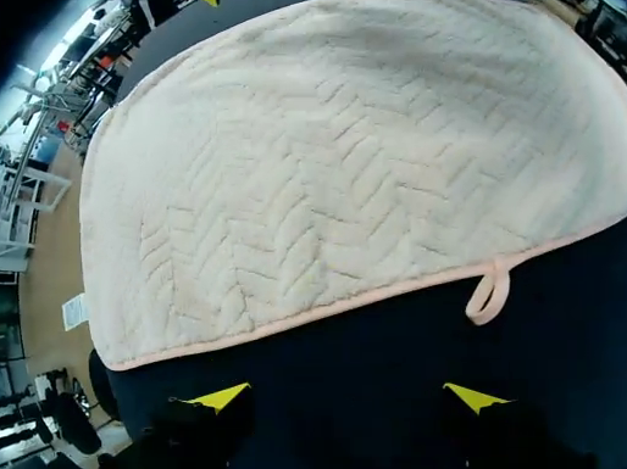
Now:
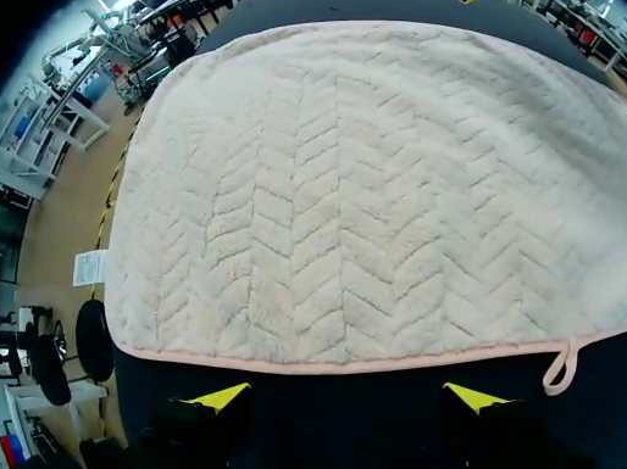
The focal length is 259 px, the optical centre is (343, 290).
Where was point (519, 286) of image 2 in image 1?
[404, 218]
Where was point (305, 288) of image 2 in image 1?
[211, 275]
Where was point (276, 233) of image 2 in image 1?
[185, 238]
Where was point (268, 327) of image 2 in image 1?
[194, 314]
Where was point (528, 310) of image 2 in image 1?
[422, 238]
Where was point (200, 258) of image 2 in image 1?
[142, 276]
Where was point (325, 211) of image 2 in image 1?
[214, 208]
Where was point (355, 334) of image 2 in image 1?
[254, 303]
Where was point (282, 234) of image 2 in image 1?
[189, 238]
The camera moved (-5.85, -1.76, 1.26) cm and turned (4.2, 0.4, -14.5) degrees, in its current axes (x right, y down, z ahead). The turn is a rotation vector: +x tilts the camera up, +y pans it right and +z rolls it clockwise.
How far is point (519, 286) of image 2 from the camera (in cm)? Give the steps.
Same point in image 1: (404, 218)
Lens distortion: too large to triangulate
Estimated depth ≈ 12.1 cm
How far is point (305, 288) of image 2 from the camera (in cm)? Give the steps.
Same point in image 1: (211, 275)
Lens distortion: too large to triangulate
Estimated depth ≈ 13.1 cm
